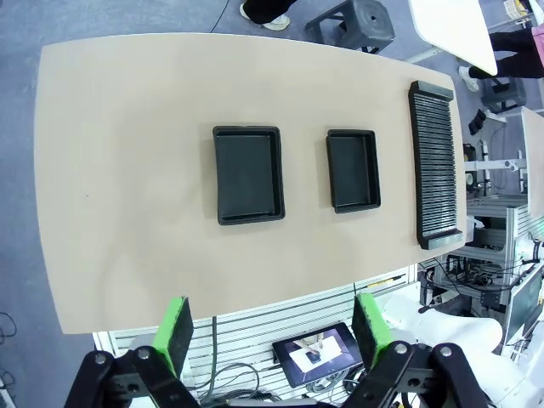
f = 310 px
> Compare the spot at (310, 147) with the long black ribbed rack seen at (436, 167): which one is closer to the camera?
The nearer one is the spot at (310, 147).
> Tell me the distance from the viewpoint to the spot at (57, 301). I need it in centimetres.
48.3 cm from the camera.
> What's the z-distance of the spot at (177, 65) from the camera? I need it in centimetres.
The camera is 55.3 cm from the spot at (177, 65).
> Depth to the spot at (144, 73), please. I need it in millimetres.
The camera is 529 mm from the spot at (144, 73).
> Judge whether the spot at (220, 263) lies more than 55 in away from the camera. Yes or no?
No
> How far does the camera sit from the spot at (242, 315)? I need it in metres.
Roughly 0.779 m.
